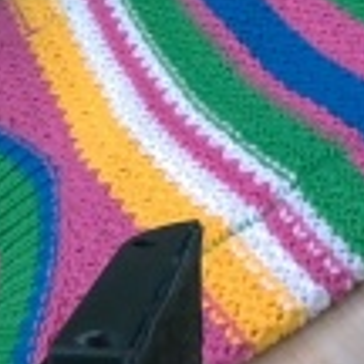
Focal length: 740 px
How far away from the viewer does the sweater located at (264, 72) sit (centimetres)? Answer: about 20.2 cm
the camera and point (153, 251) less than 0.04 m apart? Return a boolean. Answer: false
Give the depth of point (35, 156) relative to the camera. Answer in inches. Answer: about 8.5 in
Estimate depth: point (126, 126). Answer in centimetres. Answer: about 20.7 cm
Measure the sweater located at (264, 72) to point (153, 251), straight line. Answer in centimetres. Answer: about 11.8 cm
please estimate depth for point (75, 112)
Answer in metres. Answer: about 0.222 m
